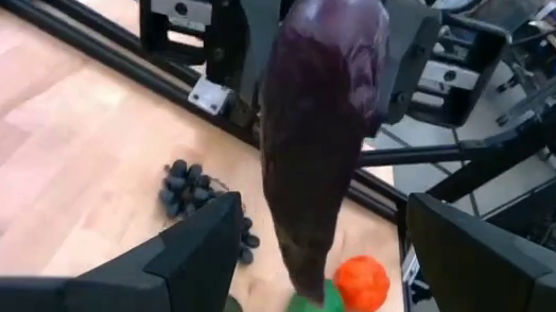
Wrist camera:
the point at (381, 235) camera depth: 609mm
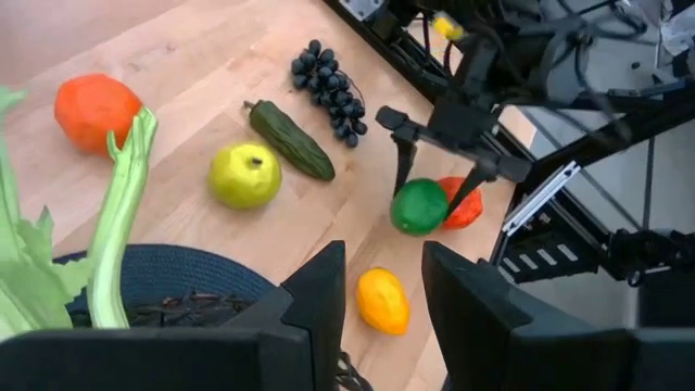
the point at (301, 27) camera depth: 536mm
